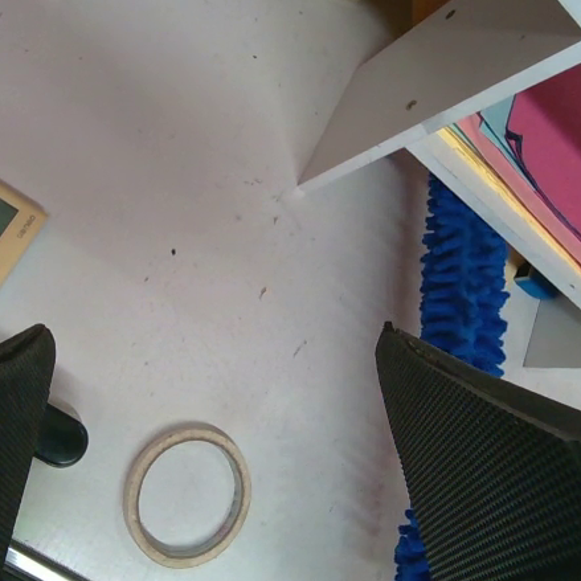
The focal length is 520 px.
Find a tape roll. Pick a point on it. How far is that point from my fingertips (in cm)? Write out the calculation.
Where the fingertips would meet: at (213, 337), depth: about 14.9 cm
Tape roll: at (168, 556), depth: about 35.0 cm
Forward = object depth - fingertip depth = 35.0 - 14.9 = 20.1 cm
Right of the fingertips: about -3.3 cm
Down from the fingertips: about 17.3 cm
Total distance = sqrt(forward^2 + right^2 + down^2) = sqrt(20.1^2 + (-3.3)^2 + 17.3^2) = 26.7 cm
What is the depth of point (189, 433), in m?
0.372
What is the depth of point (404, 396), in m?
0.126
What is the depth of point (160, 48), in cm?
41.6
